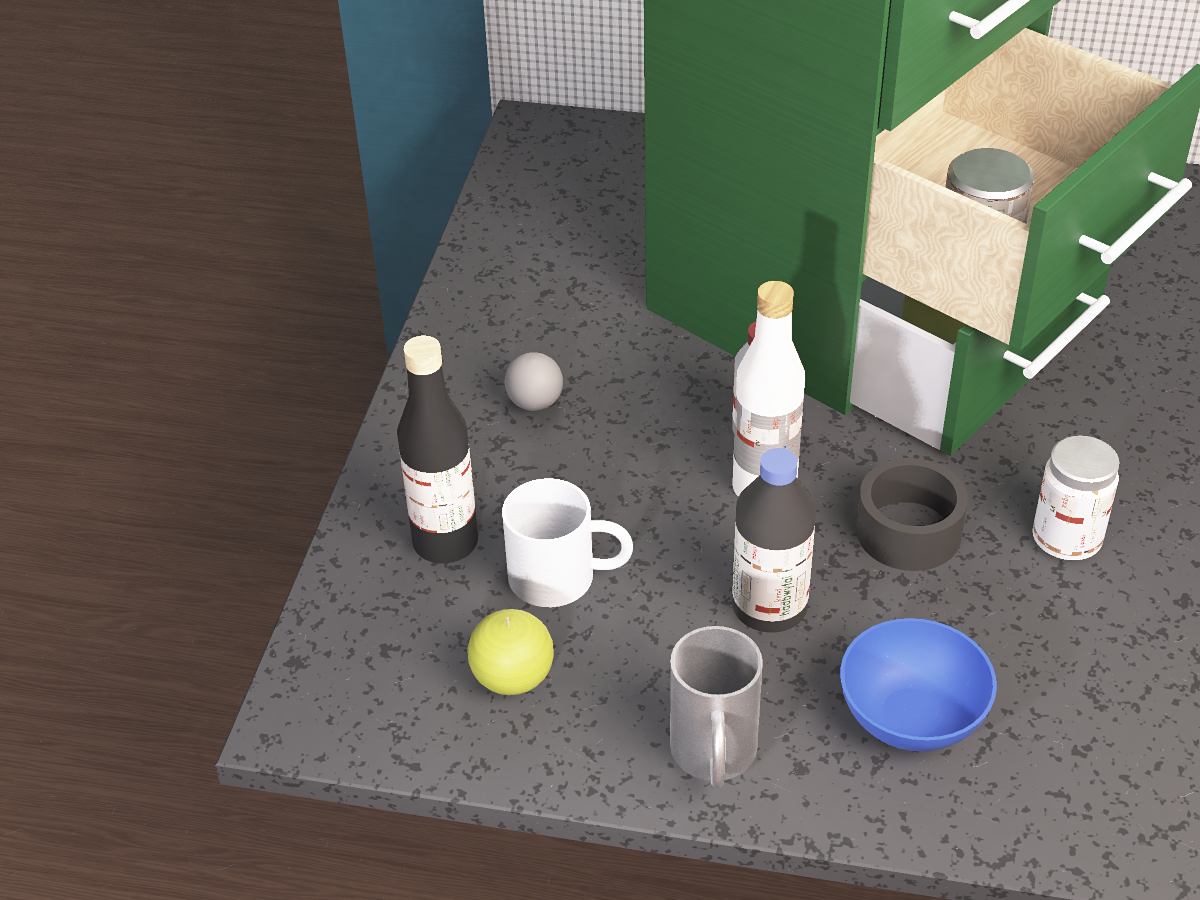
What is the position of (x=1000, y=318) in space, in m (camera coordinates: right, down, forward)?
(0.346, -0.113, 1.553)

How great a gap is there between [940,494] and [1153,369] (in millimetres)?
307

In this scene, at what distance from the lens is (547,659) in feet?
4.87

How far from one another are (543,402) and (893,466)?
0.34 metres

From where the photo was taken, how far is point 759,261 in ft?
5.60

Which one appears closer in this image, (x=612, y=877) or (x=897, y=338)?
(x=897, y=338)

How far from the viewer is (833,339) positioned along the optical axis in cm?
169.7

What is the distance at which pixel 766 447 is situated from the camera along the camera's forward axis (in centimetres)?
160.6

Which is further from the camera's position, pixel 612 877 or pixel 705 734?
pixel 612 877

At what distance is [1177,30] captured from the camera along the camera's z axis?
1921 millimetres

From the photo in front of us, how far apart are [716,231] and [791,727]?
50.4cm

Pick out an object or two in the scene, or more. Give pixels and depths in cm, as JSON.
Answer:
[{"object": "mug", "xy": [557, 559], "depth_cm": 153.8}, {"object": "bowl", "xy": [917, 683], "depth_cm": 150.3}]

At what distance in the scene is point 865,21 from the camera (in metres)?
1.46

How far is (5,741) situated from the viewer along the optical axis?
2.52 m

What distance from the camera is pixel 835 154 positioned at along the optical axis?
5.125 ft

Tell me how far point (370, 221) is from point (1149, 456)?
135.2 centimetres

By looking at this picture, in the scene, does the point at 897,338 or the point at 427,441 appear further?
the point at 897,338

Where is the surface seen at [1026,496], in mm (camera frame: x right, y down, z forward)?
(394, 43, 1662)
